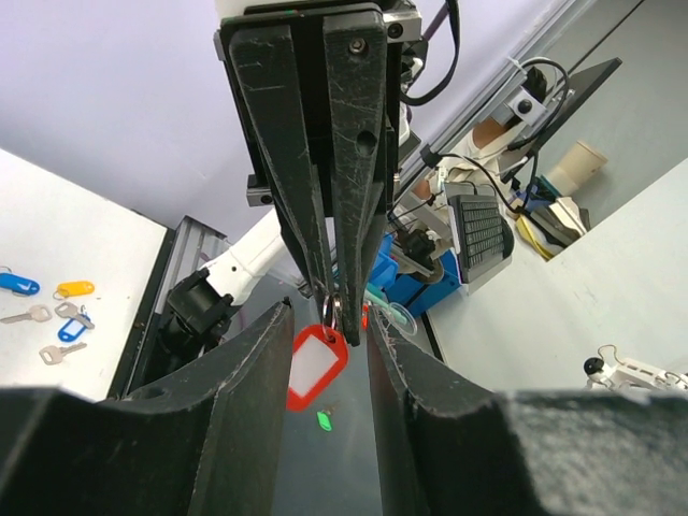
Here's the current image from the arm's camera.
How much left-right adjustment before the fingers are lined up with the red tag at pixel 318,355? Answer in mm.

left: 4

